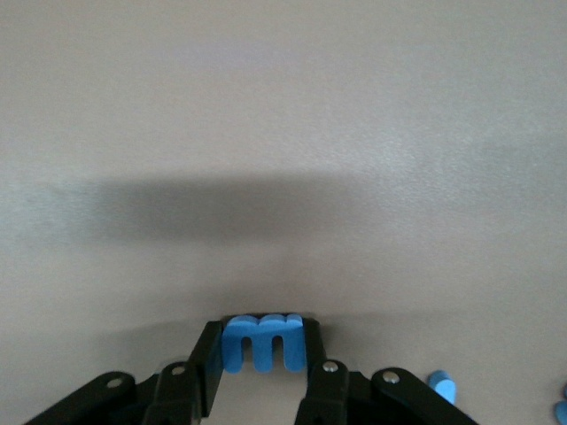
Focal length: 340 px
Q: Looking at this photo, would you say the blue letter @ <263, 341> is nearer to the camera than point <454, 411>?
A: No.
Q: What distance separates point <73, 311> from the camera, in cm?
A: ~16.0 centimetres.
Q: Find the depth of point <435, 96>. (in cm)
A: ~14.5 centimetres.
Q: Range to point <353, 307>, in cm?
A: ~15.3 centimetres.
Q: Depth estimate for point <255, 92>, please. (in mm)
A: ~149 millimetres.
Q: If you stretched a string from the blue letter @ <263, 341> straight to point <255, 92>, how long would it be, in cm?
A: ~10.8 centimetres.
